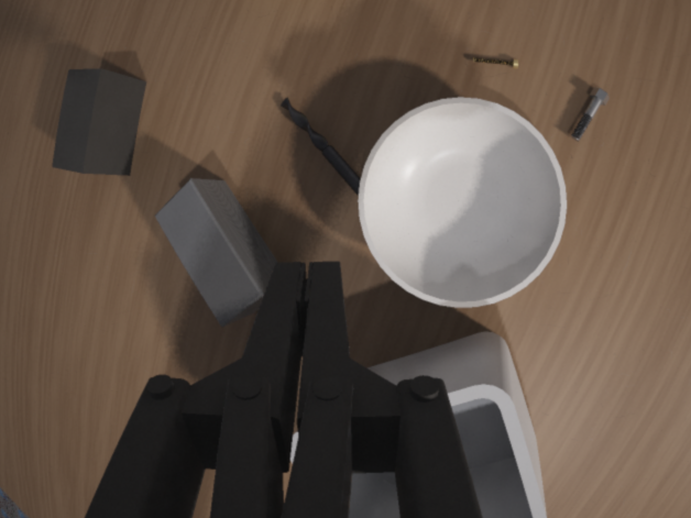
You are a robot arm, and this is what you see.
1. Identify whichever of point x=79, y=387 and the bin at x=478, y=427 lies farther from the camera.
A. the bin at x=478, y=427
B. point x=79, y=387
B.
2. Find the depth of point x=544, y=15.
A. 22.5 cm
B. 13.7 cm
A.
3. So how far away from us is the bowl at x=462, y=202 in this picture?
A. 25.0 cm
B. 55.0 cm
A.
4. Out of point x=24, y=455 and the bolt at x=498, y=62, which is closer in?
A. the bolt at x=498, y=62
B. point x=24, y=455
A.
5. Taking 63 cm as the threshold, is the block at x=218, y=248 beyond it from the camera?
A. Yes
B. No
B.
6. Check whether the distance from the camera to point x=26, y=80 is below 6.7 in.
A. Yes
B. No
B.
